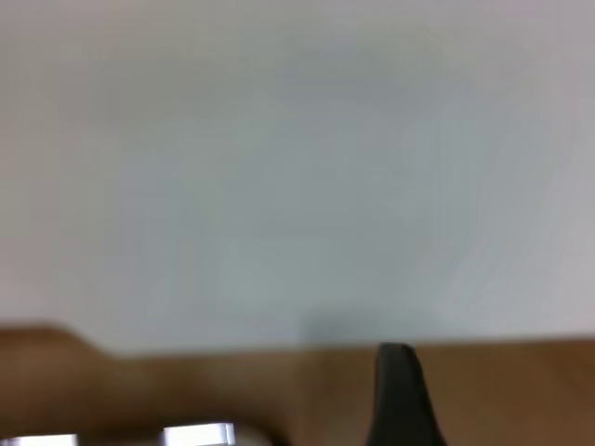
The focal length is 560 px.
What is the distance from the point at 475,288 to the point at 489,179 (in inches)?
3.36

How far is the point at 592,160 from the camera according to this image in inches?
17.67

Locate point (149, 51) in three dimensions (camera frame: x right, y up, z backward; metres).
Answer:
(-0.108, 0.133, -0.430)

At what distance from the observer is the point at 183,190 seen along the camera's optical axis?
0.425m

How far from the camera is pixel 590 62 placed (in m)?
0.454

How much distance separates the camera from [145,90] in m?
0.429

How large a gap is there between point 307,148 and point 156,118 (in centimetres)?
11.6

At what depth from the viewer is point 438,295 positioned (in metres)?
0.429

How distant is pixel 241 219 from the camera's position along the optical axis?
1.398 ft

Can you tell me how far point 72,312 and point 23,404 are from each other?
0.071 m

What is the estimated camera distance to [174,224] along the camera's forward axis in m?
0.423

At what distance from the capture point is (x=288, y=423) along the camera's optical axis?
41.1cm

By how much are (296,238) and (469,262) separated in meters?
0.134

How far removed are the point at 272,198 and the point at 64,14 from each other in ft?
0.681

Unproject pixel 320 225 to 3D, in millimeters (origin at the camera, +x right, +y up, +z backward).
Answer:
(21, 2, -430)

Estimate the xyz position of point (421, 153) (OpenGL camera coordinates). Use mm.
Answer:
(100, 58, -440)

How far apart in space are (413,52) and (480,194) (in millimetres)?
123

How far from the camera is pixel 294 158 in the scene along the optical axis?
433mm
